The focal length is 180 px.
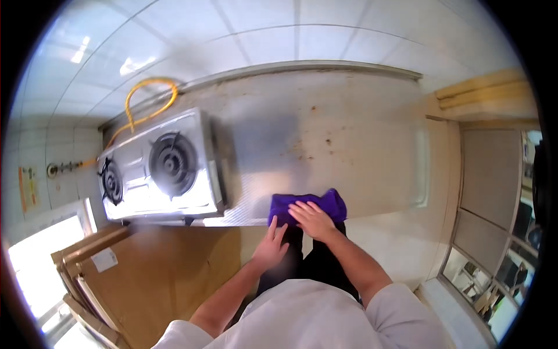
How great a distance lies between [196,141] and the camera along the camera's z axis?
51.1 cm

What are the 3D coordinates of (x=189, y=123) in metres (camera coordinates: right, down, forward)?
(-0.269, -0.193, 0.500)

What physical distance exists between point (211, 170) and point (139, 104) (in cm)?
52.7

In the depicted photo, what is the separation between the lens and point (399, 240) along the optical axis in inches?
79.94

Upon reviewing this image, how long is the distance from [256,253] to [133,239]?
59.1cm

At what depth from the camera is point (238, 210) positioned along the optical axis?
120.3cm

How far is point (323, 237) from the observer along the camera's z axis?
53.2 centimetres

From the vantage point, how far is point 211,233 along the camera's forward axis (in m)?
1.011

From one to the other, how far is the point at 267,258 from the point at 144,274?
635 millimetres

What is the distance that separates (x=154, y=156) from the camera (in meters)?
0.534

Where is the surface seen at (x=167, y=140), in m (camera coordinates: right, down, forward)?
(-0.363, -0.147, 0.517)

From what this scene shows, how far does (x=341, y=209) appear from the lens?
1.957 feet

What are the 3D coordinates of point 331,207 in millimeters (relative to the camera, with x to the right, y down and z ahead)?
(197, 79, 595)

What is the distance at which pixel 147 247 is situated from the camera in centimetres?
60.8

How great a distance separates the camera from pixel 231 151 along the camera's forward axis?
60.8cm

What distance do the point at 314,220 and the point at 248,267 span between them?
254 mm
